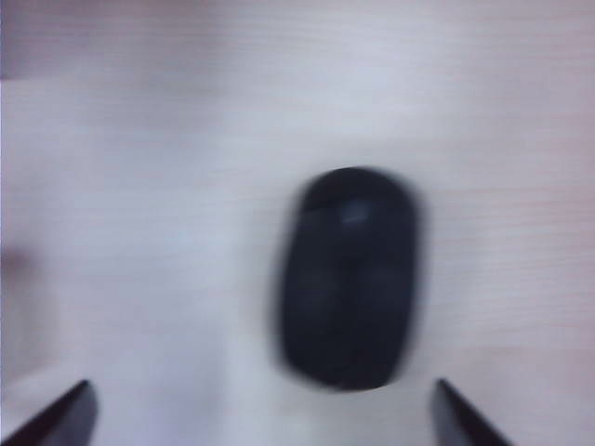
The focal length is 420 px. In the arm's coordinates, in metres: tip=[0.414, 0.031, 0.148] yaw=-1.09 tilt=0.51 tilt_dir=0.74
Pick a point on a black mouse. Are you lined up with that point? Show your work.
Black mouse: at (348, 278)
Going straight down, the gripper lands at: (313, 297)
Gap right in the image: about 0.014 m
Gap up in the image: about 0.010 m
Image right, in the arm's axes = (cos(yaw), sin(yaw)) = (cos(-1.09), sin(-1.09)) = (0.462, -0.887)
Image up, in the arm's axes = (-sin(yaw), cos(yaw)) = (0.887, 0.462)
Move = gap right * image right + gap up * image up = 0.014 * (0.462, -0.887) + 0.010 * (0.887, 0.462) = (0.015, -0.008) m
Target = tip + move = (0.414, 0.031) + (0.015, -0.008) = (0.429, 0.023) m
Length of the move = sqrt(0.015^2 + (-0.008)^2) = 0.017 m
Lined up (within 0.02 m)? 0.017 < 0.02, so yes
